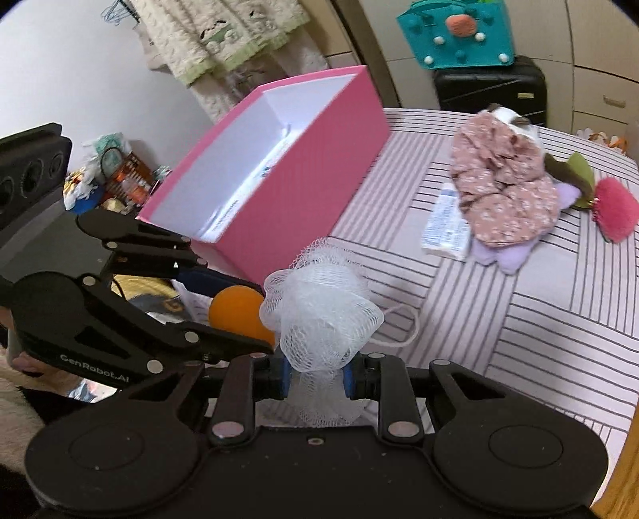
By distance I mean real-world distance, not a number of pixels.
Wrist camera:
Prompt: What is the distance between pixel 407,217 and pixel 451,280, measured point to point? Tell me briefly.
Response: Approximately 8.4 centimeters.

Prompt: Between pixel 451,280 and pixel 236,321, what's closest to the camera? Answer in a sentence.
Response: It looks like pixel 236,321 is nearer.

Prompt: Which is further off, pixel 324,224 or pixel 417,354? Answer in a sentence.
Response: I'd go with pixel 324,224.

